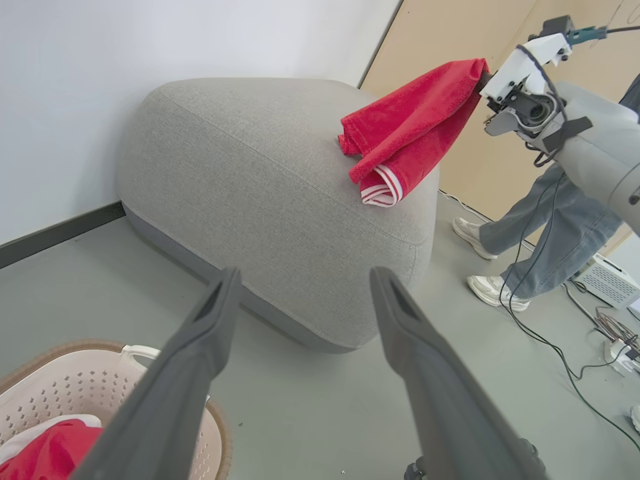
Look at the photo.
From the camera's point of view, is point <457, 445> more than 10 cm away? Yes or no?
No
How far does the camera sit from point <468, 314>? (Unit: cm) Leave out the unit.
100.7
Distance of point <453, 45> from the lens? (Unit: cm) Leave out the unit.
159.2
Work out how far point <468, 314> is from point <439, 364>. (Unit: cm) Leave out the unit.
103.3
